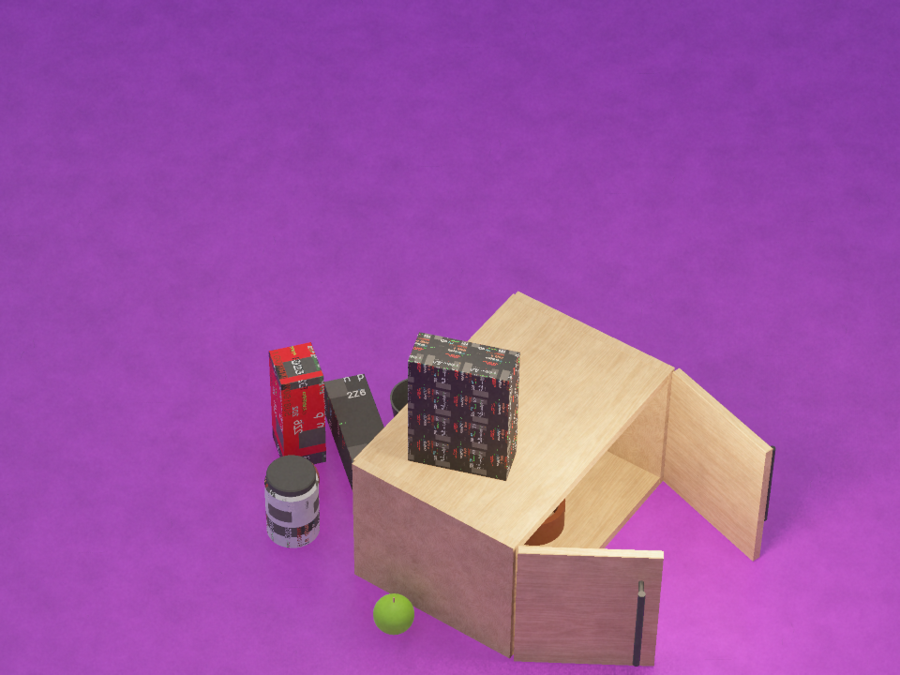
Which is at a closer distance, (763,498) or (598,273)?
(763,498)

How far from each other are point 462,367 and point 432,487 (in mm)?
219

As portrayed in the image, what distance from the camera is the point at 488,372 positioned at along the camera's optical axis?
4428 millimetres

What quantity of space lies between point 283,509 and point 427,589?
0.25 meters

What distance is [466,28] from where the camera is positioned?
18.592 ft

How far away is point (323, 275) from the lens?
5220mm

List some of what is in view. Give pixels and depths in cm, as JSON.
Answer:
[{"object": "box", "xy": [298, 402], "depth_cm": 481.2}]

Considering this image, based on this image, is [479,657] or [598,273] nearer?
[479,657]

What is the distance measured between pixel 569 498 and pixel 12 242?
1.09 metres

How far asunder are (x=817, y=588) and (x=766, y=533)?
0.13 meters

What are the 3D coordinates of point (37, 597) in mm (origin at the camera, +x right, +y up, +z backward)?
(-623, -393, -4731)

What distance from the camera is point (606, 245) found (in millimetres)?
5276

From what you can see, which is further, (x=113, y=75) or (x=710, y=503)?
(x=113, y=75)

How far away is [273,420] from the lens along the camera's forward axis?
16.149 ft

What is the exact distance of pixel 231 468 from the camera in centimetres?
491.7

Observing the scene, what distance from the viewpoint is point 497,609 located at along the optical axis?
4597 mm

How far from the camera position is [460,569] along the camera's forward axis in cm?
458.9

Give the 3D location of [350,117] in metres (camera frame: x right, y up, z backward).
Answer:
(-0.175, 0.386, -5.496)
